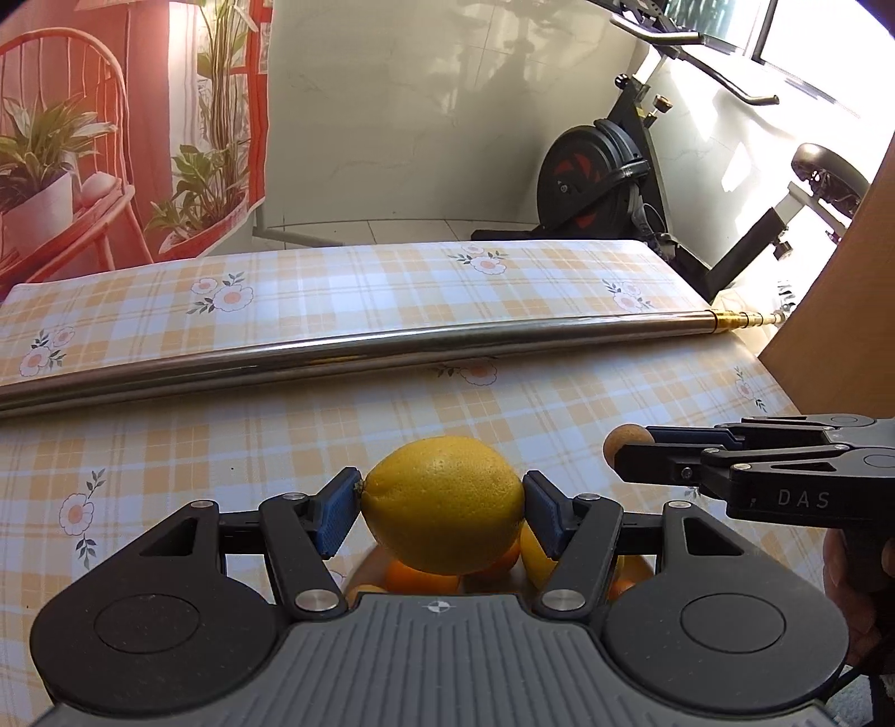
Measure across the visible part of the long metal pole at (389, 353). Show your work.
Physical span: about 2.7 cm
Opposite edges: (387, 331), (391, 368)
Span in pixels = sqrt((391 - 387)^2 + (368 - 331)^2) = 37 px
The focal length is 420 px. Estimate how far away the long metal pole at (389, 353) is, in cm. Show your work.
Distance from the camera = focal length * physical span / span in pixels = 420 * 2.7 / 37 = 30.6 cm
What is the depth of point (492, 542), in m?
0.127
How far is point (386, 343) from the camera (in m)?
0.302
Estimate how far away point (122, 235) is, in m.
0.563
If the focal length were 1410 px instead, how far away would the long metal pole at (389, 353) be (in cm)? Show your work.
Distance from the camera = focal length * physical span / span in pixels = 1410 * 2.7 / 37 = 102.9 cm
